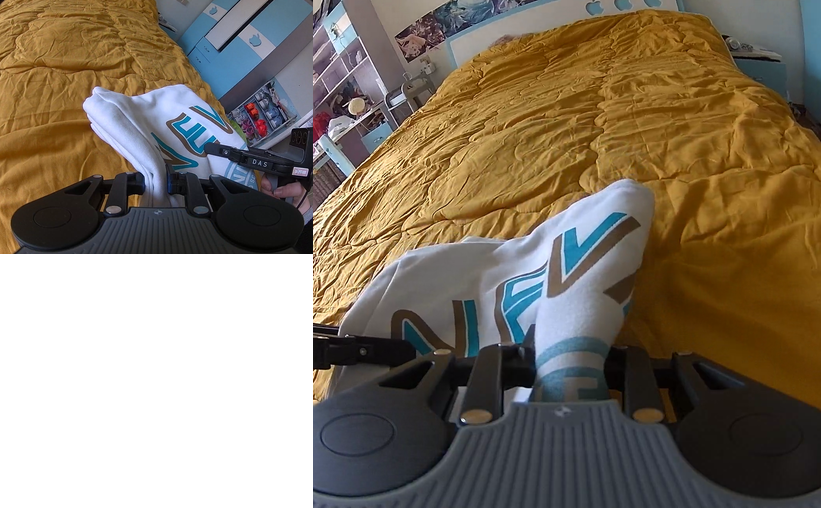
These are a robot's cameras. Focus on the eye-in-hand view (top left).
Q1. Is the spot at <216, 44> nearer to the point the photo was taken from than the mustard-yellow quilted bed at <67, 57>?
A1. no

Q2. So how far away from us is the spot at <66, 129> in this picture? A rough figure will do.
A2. 17 cm

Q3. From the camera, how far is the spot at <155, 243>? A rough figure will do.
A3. 4 cm

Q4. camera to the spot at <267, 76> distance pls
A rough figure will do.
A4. 129 cm

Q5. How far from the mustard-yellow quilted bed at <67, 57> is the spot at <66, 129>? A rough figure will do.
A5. 19 cm

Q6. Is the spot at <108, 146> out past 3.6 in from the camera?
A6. yes

